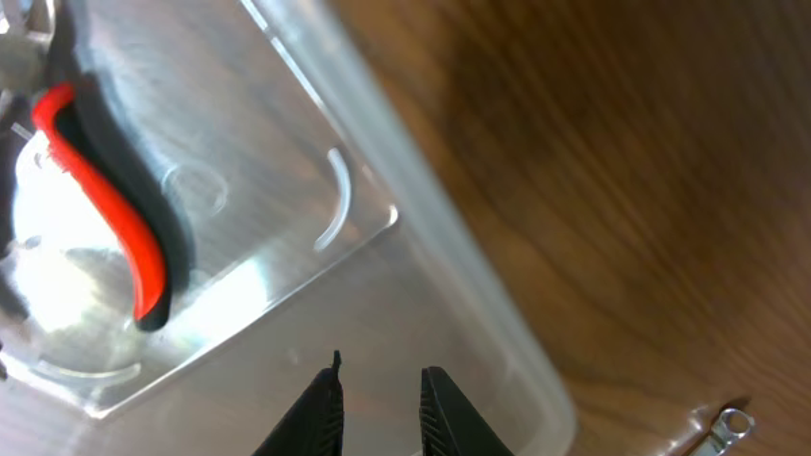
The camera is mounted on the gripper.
Operator: If a gradient fades the image to black at its bottom edge, which of the red pliers at 76,156 or the small metal wrench at 727,432 would be dimmed more?
Robot: the small metal wrench
Operator: If you trim the photo inward from its left edge, which gets cut off first, the red pliers at 76,156 or the small metal wrench at 727,432?
Robot: the red pliers
Operator: If the small metal wrench at 727,432 and the red pliers at 76,156 swapped places, would the small metal wrench at 727,432 look smaller to the camera afterward?
Robot: no
Operator: If the robot kept only the left half of the image, would the red pliers at 76,156 still be visible?
Robot: yes
Operator: In top-left-origin pixel coordinates, is the y of the small metal wrench at 727,432 minus the y of the red pliers at 76,156 positive or negative?
Robot: positive
